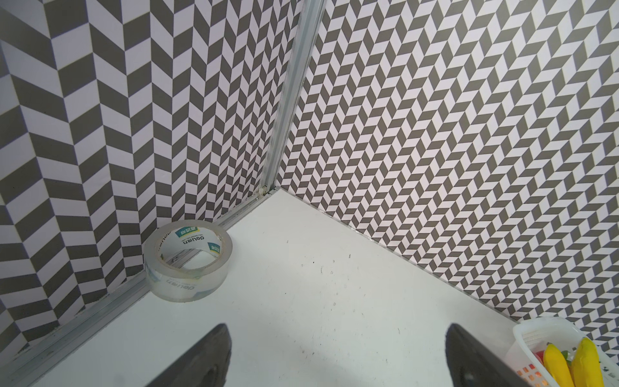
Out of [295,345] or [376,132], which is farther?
[376,132]

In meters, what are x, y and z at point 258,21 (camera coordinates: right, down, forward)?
(-0.113, -0.270, 0.329)

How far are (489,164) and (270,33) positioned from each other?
50.4 centimetres

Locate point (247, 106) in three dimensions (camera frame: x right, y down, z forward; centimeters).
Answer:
(-16.0, -18.5, 40.8)

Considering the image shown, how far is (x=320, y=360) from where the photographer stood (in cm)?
31.4

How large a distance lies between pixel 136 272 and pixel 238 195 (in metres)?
0.247

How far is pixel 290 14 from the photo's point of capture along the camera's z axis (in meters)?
0.393

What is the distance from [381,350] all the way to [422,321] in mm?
136

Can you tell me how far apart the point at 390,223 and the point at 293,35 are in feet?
1.532

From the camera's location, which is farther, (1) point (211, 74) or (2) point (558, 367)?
(2) point (558, 367)

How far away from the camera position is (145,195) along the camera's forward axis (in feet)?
0.960

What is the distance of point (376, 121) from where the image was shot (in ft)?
1.693

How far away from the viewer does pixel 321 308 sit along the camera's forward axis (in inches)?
15.00

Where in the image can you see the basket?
[530, 345]

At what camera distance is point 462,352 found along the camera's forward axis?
0.078m

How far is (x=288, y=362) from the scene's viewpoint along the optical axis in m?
0.293

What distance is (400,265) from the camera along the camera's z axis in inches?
22.33

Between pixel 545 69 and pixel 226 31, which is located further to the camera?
pixel 545 69
